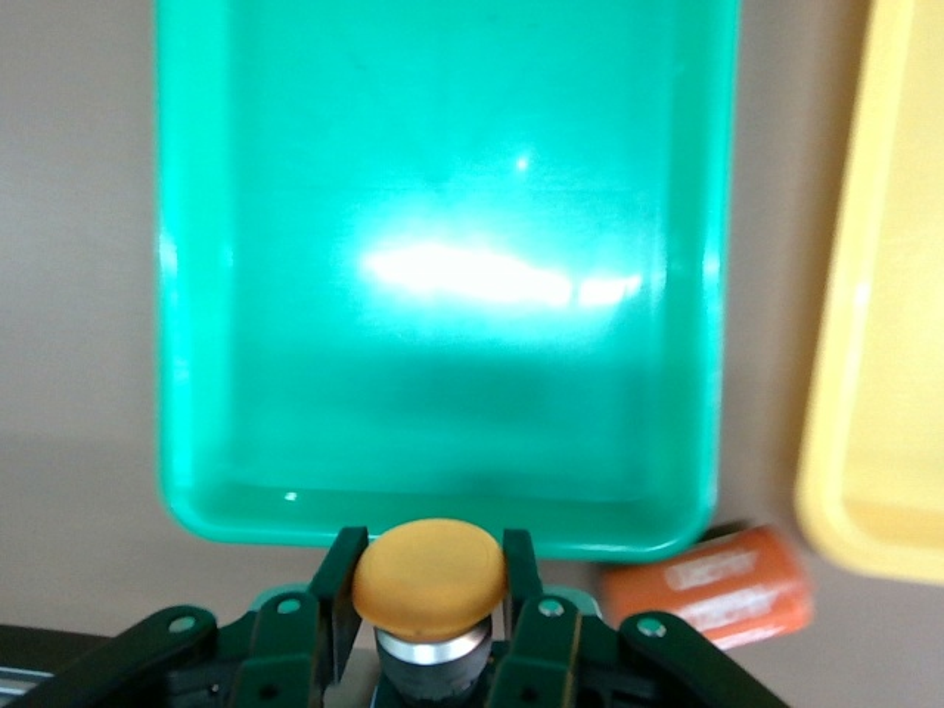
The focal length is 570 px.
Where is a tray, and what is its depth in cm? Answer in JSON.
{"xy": [444, 214], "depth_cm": 27.2}
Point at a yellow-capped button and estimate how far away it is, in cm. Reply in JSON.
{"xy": [431, 575], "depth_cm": 13.3}
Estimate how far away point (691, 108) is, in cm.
25.6
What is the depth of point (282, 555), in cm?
28.9
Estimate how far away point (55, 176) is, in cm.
28.2
